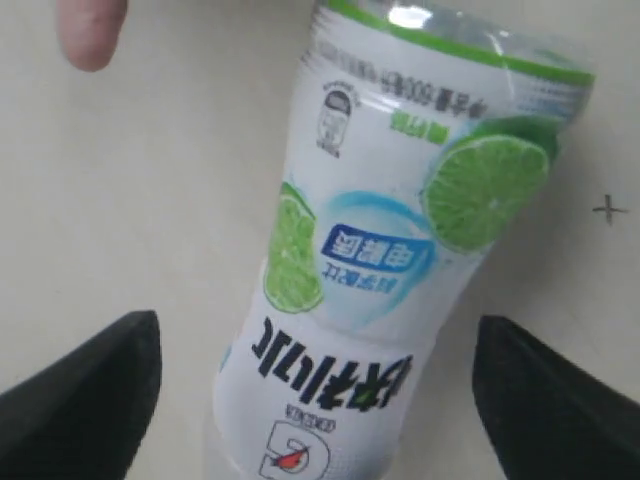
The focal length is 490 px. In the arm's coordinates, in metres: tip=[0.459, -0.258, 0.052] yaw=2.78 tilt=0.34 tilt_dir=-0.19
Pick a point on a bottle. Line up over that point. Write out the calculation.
Bottle: pixel (380, 251)
Where the gripper would land: (338, 322)
Offset right in the picture ≈ 0.010 m
Offset up in the picture ≈ 0.023 m
Picture right, in the arm's axes = (cos(yaw), sin(yaw)) = (cos(2.78), sin(2.78)) = (-0.935, 0.354)
Picture up, in the arm's axes = (-sin(yaw), cos(yaw)) = (-0.354, -0.935)
Move = offset right × picture right + offset up × picture up = 0.010 × (-0.935, 0.354) + 0.023 × (-0.354, -0.935) = (-0.017, -0.018) m
New position = tip + move = (0.459, -0.258) + (-0.017, -0.018) = (0.442, -0.276) m
Distance to move = √((-0.017)² + (-0.018)²) = 0.025 m
Lined up before the move (within 0.02 m)? 0.025 ≥ 0.02, so no
